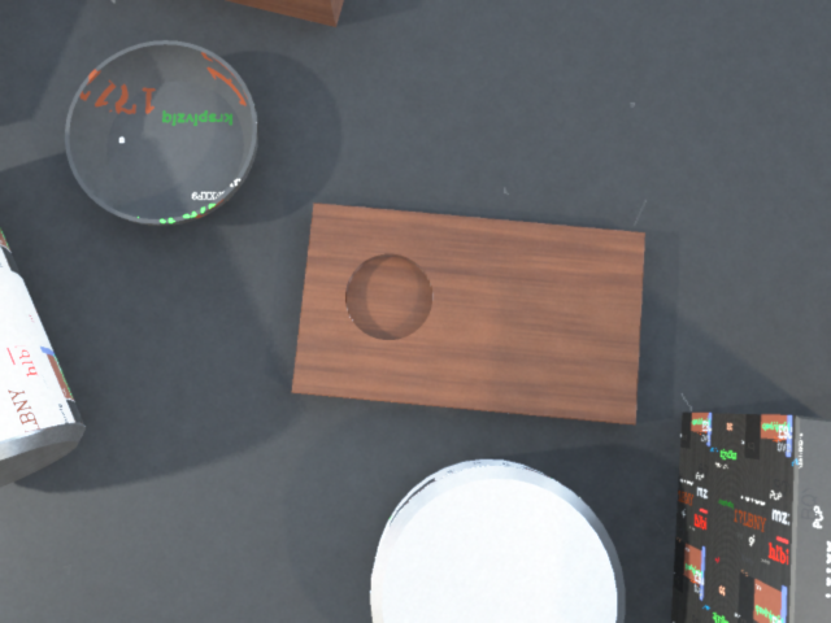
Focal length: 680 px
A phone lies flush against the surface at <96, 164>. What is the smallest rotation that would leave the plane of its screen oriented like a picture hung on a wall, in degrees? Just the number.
36
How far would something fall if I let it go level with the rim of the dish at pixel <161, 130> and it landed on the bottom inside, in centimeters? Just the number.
1.6
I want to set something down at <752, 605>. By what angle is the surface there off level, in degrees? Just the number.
90
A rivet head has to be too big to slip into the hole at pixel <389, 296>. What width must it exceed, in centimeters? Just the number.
3.3
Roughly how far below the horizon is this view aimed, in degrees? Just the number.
82
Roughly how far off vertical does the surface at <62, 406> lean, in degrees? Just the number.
2
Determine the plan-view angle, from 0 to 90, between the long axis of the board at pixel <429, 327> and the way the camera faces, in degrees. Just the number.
85
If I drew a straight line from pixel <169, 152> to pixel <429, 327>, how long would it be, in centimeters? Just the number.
12.7
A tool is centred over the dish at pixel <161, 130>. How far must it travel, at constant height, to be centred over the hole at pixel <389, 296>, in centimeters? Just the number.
10.7
